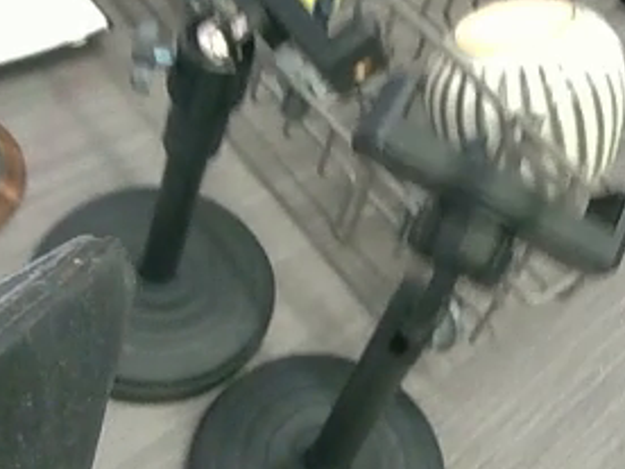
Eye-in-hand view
Is the surface at (107, 449) out past 60 cm from the camera?
Answer:
no
The surface at (293, 64) — depth?
Answer:
42.3 cm
Find the depth of the surface at (601, 288).
Answer:
49.6 cm
distance camera the surface at (19, 309)
Answer:
11.4 cm
Give me the depth of the surface at (241, 284).
Answer:
42.7 cm
Find the distance between the surface at (80, 41) and the camera.
Answer:
49.3 cm
I'd like the distance from the camera to the surface at (404, 64).
Answer:
54.8 cm
